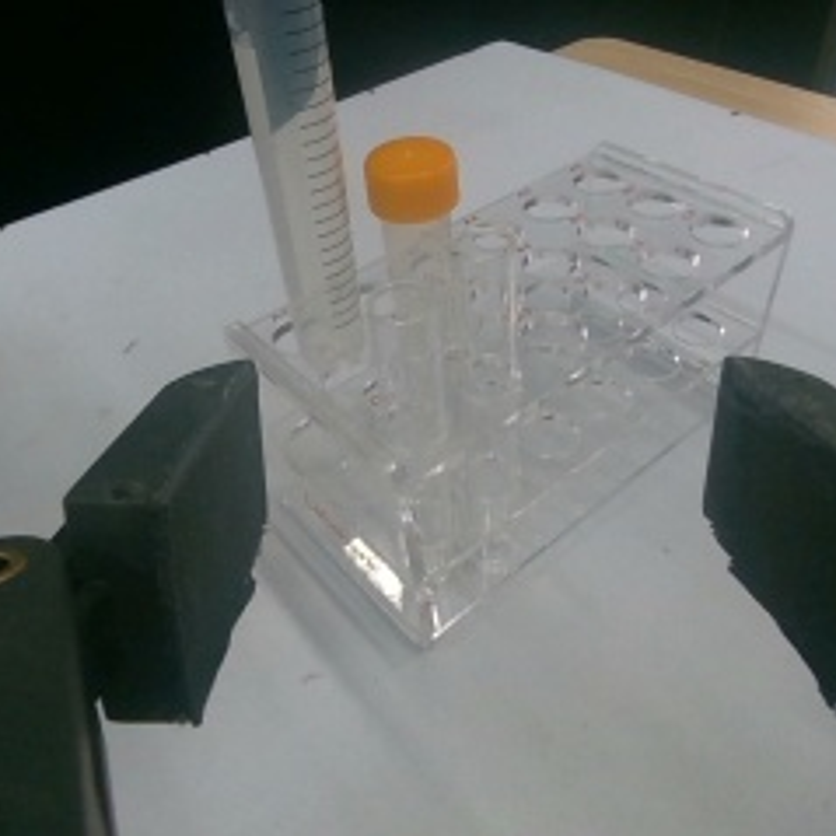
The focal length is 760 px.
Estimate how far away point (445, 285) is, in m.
0.18
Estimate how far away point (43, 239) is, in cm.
39.8
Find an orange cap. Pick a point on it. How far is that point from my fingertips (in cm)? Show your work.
Where the fingertips would meet: at (493, 464), depth ≈ 11.2 cm
Orange cap: at (411, 166), depth ≈ 16.4 cm
Ahead = object depth − fingertip depth = 16.4 − 11.2 = 5.2 cm
Right of the fingertips ≈ -1.4 cm
Down from the fingertips ≈ -6.1 cm
Distance = √(ahead² + right² + down²) = √(5.2² + (-1.4)² + (-6.1)²) = 8.1 cm
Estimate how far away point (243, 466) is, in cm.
9.2
